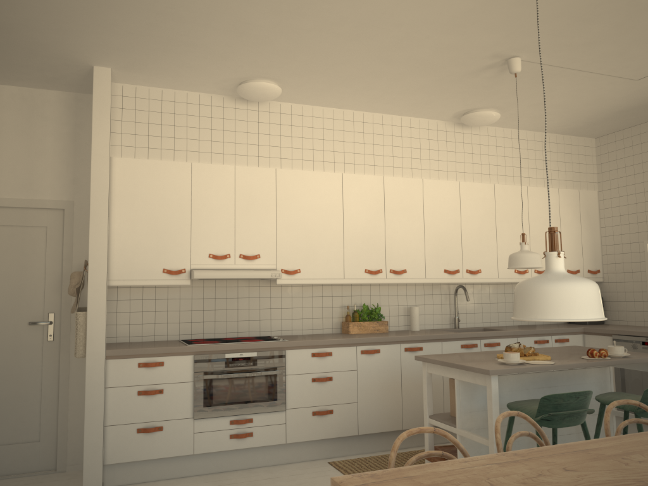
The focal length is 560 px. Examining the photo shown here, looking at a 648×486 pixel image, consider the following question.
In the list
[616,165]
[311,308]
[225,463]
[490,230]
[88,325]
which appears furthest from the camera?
[616,165]

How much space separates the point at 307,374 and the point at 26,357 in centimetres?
210

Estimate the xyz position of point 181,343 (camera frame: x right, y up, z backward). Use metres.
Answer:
(-1.07, -0.78, -4.19)

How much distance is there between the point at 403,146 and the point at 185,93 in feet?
6.46

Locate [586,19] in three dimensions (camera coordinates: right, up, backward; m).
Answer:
(1.57, 1.31, -3.35)

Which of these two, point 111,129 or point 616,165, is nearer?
point 111,129

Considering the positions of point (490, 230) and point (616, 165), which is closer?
point (490, 230)

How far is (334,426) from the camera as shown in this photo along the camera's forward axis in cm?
438

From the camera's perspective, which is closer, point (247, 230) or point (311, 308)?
point (247, 230)

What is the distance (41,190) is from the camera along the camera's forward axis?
4.28m

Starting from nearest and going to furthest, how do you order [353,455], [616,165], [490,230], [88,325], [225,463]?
[88,325], [225,463], [353,455], [490,230], [616,165]

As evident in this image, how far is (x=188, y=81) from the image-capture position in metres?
4.25

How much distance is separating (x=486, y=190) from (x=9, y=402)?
14.5 ft

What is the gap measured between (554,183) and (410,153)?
66.6 inches

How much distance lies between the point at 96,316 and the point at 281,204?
167cm

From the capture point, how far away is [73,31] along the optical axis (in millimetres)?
3415

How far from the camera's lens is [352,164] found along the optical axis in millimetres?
4916

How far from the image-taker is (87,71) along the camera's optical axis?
4.03 metres

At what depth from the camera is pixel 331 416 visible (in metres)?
4.38

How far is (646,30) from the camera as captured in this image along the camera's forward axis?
138 inches

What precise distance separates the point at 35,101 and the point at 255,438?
10.1 ft

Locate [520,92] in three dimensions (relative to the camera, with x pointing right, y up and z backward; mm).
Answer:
(1603, 1193, -4579)

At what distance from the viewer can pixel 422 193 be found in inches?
202
